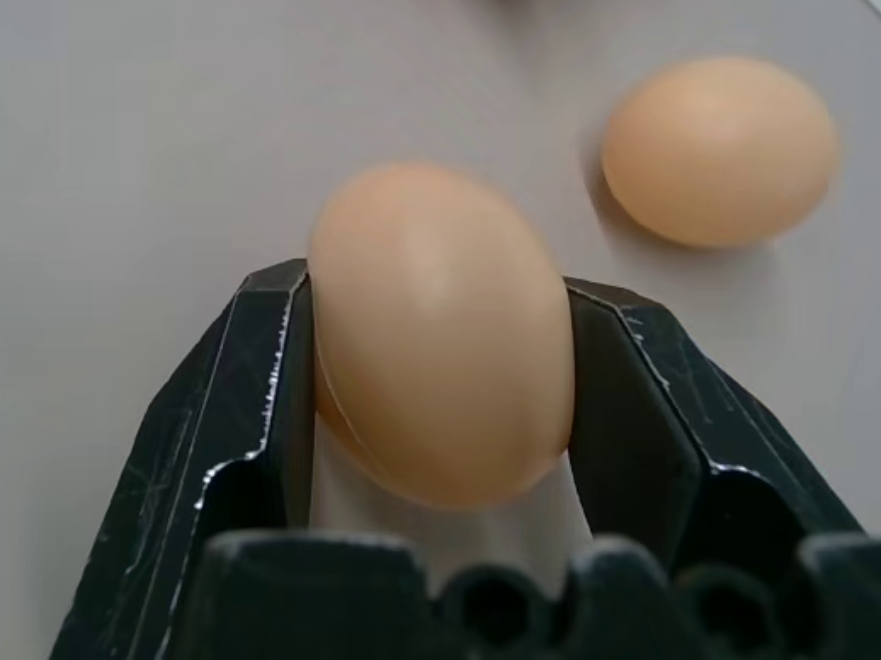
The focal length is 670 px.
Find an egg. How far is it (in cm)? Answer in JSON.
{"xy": [444, 341], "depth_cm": 8.0}
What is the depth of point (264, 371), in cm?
6.7
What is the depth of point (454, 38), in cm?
15.0
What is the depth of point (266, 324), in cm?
7.3
